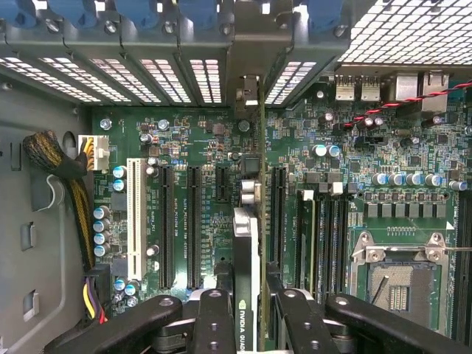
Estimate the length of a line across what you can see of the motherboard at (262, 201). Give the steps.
True size ~ 27.6 cm
Edge pixels: (94, 191), (458, 214)
Size in the image = sqrt((458 - 94)**2 + (214 - 191)**2) = 365 px
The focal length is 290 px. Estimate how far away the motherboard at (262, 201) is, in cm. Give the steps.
Depth = focal length * true size / size in the image = 290 * 27.6 / 365 = 21.9 cm
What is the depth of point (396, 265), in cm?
21.9
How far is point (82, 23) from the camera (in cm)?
9.8
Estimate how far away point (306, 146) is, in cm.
21.5
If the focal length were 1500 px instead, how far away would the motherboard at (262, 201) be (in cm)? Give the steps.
Depth = focal length * true size / size in the image = 1500 * 27.6 / 365 = 113.4 cm
